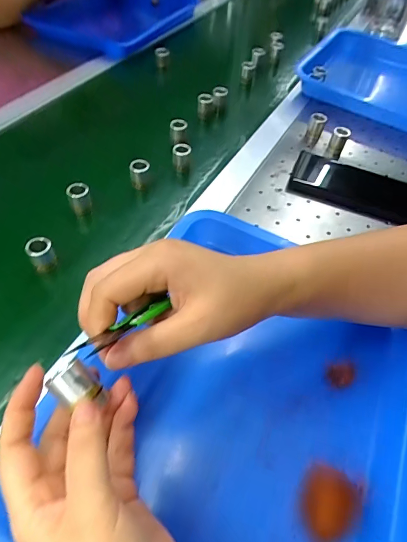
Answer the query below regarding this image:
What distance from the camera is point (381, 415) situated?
29.2cm

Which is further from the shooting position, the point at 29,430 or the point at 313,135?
the point at 313,135

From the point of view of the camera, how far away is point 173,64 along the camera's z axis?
1207 millimetres

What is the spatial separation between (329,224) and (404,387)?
0.695ft

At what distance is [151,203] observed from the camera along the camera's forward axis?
44.4cm

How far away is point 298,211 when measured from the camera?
17.88 inches

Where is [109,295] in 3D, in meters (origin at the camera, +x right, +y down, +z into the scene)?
(-0.051, 0.013, 0.201)

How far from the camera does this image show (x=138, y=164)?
0.452m

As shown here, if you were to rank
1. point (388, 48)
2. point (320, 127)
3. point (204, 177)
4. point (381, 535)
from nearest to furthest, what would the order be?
point (381, 535)
point (204, 177)
point (320, 127)
point (388, 48)

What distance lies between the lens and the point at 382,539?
24.8cm

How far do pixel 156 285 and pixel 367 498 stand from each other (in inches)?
8.57

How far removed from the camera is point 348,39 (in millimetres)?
783

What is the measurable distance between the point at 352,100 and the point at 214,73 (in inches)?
28.50

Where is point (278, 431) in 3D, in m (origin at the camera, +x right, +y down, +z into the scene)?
(0.060, 0.128, 0.293)

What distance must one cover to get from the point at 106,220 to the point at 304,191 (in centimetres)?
25.6

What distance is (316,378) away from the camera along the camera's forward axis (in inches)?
12.35

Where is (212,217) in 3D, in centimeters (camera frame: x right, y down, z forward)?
(0.9, -5.6, 38.5)

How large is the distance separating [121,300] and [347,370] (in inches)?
8.41

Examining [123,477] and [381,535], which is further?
[381,535]

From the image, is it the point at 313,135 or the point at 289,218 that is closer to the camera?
the point at 289,218

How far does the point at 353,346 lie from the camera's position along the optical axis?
0.326 m

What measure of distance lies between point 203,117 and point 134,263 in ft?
1.474

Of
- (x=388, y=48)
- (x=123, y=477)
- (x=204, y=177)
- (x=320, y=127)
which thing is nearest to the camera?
(x=123, y=477)
